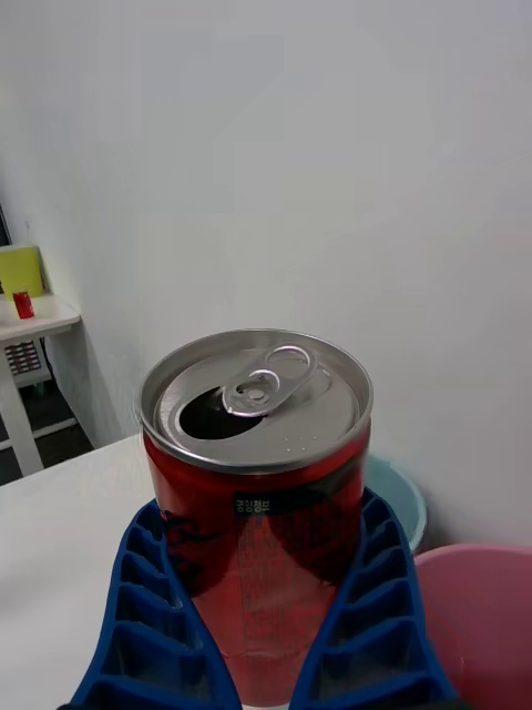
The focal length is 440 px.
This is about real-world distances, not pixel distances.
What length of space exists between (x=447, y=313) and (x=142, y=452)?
696mm

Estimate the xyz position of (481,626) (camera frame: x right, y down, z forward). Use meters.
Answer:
(0.148, 0.180, 0.289)

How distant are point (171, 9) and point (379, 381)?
18.67 inches

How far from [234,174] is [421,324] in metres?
0.271

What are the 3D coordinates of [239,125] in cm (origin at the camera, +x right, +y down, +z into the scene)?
(-2.2, -23.4, 43.6)

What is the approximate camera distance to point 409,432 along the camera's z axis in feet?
1.173

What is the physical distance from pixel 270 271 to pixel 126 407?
36.56 inches

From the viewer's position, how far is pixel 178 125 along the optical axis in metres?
0.544

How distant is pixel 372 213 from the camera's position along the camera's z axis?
0.327m

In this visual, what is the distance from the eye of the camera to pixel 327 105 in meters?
0.335

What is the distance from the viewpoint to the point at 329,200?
361mm

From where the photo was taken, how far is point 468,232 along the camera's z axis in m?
0.269

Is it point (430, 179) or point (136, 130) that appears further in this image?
point (136, 130)

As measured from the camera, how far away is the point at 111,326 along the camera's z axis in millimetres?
1144

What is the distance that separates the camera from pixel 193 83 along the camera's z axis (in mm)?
489

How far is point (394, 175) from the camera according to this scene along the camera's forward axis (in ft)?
0.991

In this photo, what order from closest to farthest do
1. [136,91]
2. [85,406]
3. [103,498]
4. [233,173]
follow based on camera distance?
[233,173], [136,91], [103,498], [85,406]

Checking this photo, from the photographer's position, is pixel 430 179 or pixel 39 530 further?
pixel 39 530

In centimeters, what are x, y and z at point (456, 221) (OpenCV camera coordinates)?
(12.3, -8.7, 27.3)

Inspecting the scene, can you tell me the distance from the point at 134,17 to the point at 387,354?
56.4 centimetres

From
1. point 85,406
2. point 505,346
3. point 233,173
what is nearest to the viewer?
point 505,346

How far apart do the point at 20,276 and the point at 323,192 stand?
1930mm

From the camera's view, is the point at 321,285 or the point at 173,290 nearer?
the point at 321,285
